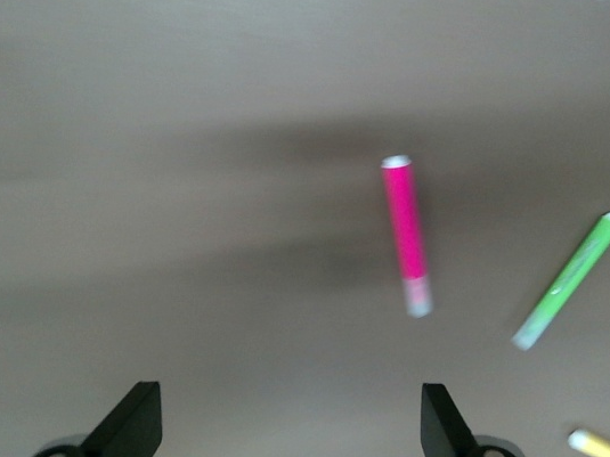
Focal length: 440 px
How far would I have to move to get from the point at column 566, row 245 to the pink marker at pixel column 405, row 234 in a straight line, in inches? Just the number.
5.4
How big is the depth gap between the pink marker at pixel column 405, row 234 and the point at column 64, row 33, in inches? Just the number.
2.3
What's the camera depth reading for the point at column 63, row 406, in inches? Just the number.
15.6
